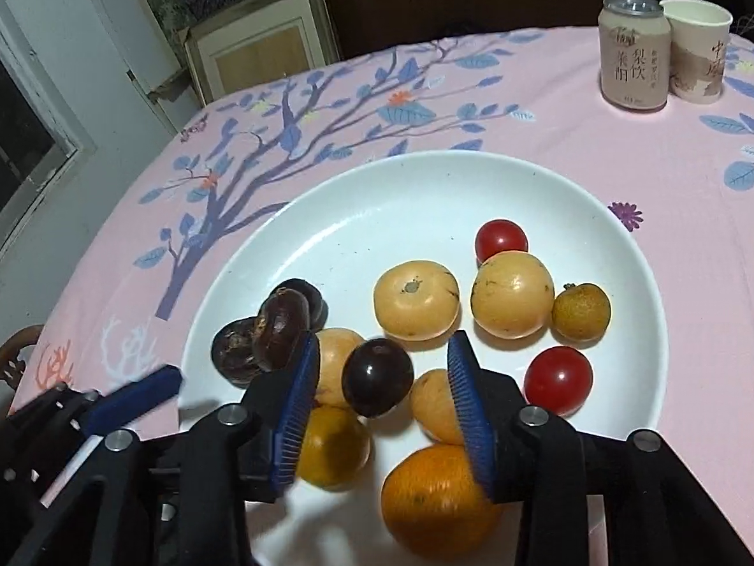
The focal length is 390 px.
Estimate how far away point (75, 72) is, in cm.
93.0
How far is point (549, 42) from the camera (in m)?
0.378
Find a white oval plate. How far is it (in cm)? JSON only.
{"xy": [420, 189], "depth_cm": 25.9}
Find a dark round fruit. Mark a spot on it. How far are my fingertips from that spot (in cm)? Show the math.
Where the fingertips would meet: at (388, 350), depth ~ 12.9 cm
Dark round fruit: at (377, 376), depth ~ 14.7 cm
Ahead = object depth - fingertip depth = 14.7 - 12.9 = 1.8 cm
Right of the fingertips ~ -0.4 cm
Down from the fingertips ~ 1.6 cm
Straight-line distance = sqrt(ahead**2 + right**2 + down**2) = sqrt(1.8**2 + (-0.4)**2 + 1.6**2) = 2.4 cm
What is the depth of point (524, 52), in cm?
37.8
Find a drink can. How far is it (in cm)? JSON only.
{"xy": [634, 53], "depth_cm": 23.6}
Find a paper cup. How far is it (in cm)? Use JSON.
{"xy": [695, 53], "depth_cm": 22.1}
